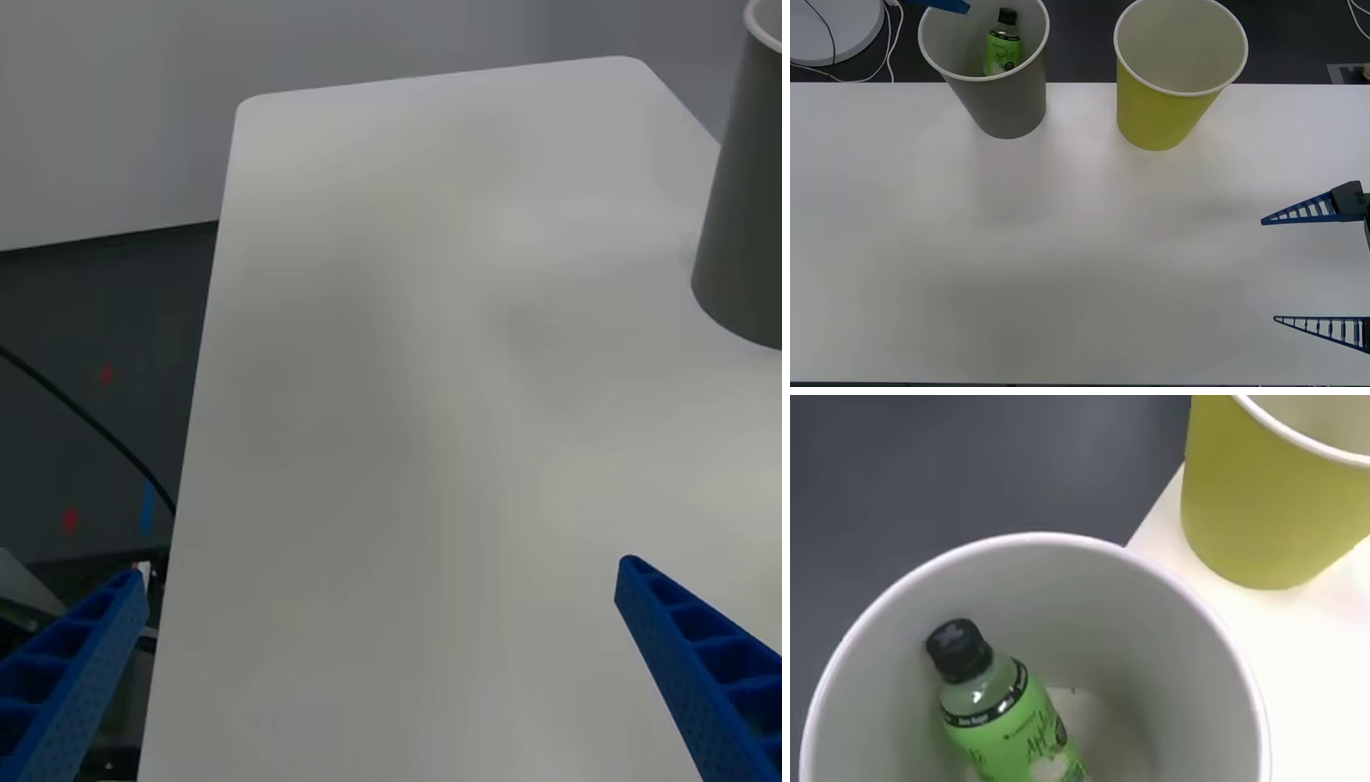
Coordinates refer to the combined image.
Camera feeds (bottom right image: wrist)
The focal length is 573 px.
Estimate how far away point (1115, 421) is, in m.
1.502
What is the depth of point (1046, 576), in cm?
31.1
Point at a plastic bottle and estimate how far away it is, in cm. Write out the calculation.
Location: (1017, 765)
Edges: (974, 769), (1055, 709)
Apparent size = sqrt((1055 - 974)**2 + (769 - 709)**2) = 101 px
Physical size ~ 5.9 cm
Distance = focal length * physical size / apparent size = 573 * 5.9 / 101 = 33.5 cm
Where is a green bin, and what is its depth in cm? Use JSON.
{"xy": [1259, 511], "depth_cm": 38.9}
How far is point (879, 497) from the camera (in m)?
1.423
